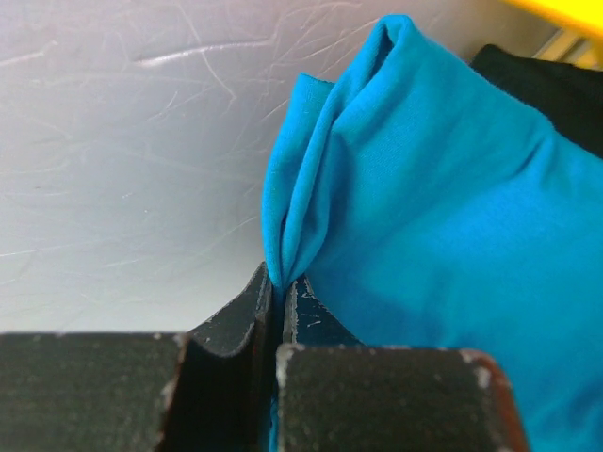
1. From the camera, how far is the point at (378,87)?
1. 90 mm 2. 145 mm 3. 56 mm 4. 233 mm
2
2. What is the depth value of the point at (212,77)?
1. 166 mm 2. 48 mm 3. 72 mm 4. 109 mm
1
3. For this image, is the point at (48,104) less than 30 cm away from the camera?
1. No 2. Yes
2
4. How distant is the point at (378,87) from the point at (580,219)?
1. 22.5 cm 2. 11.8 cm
2
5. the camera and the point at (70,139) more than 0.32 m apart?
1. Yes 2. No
2
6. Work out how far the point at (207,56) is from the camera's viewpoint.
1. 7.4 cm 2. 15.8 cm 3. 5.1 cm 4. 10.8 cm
2
